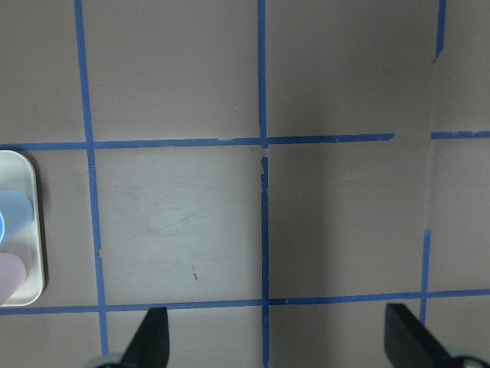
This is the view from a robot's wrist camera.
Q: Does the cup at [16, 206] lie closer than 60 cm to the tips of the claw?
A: yes
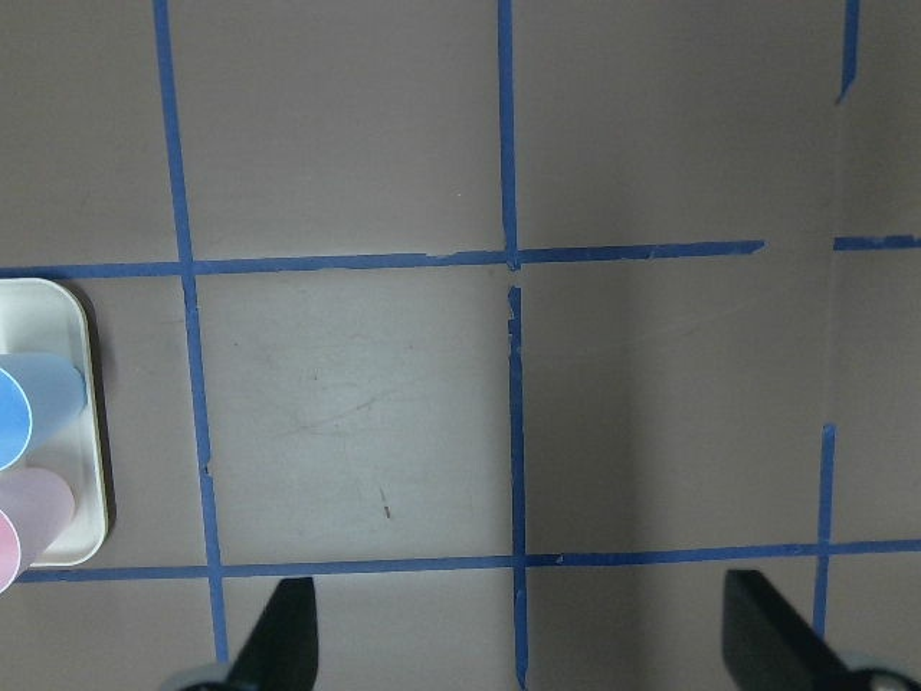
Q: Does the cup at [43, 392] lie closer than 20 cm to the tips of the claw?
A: no
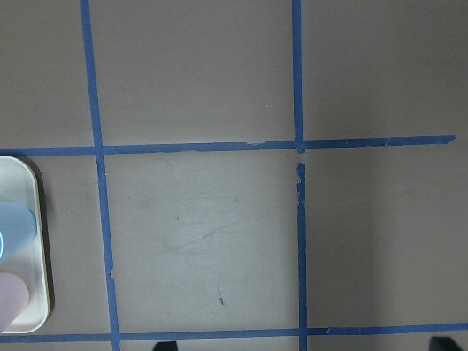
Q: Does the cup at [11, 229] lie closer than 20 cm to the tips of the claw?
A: no
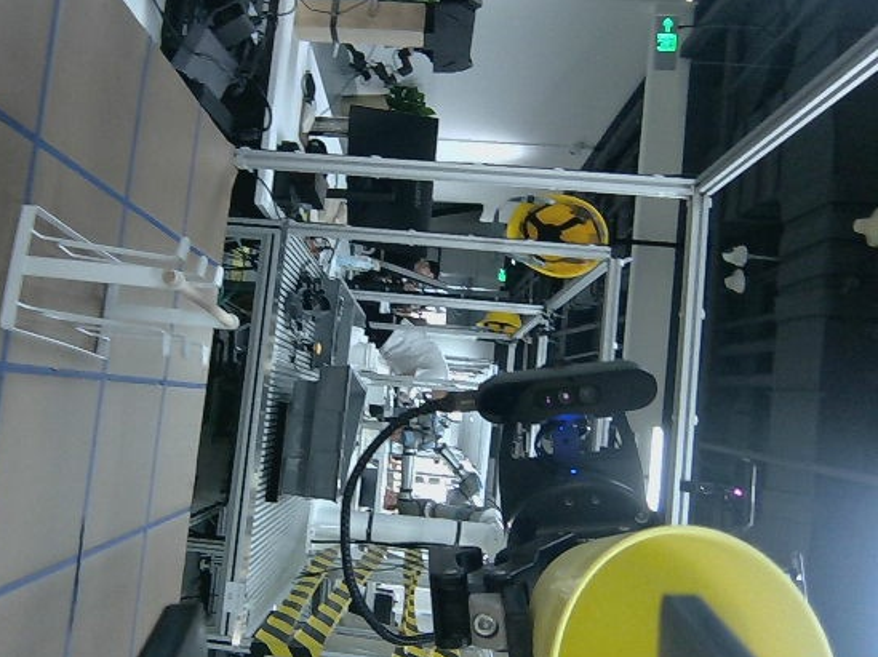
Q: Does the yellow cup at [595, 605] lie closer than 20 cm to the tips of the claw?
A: yes
